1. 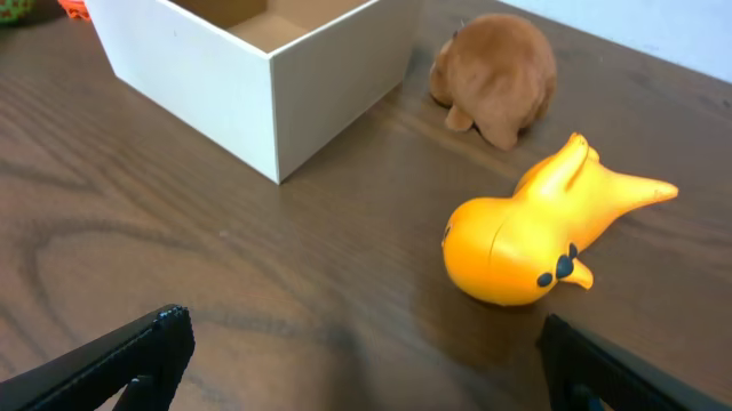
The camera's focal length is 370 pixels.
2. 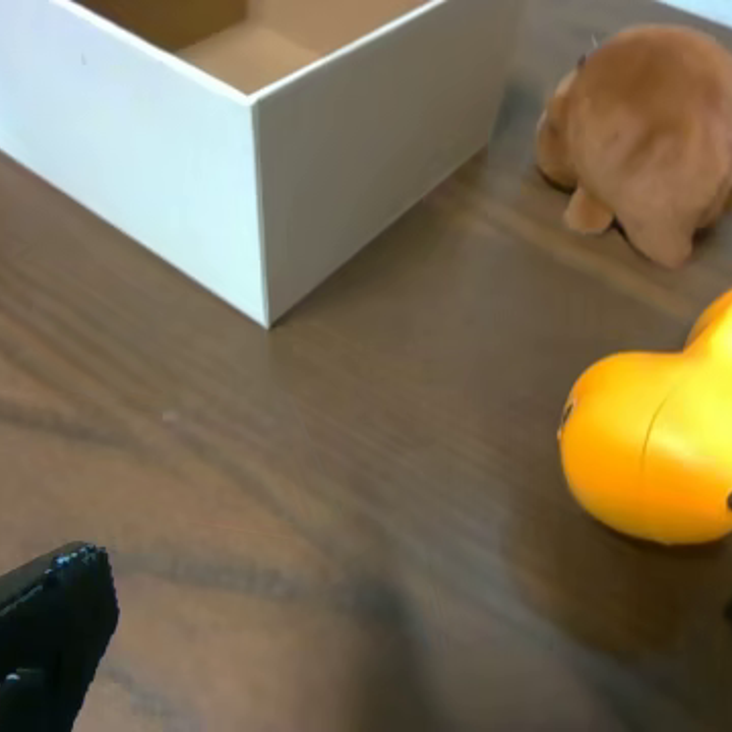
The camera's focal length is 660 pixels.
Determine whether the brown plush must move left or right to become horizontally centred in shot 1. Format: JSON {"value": "left"}
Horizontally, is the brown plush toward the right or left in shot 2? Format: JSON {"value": "right"}
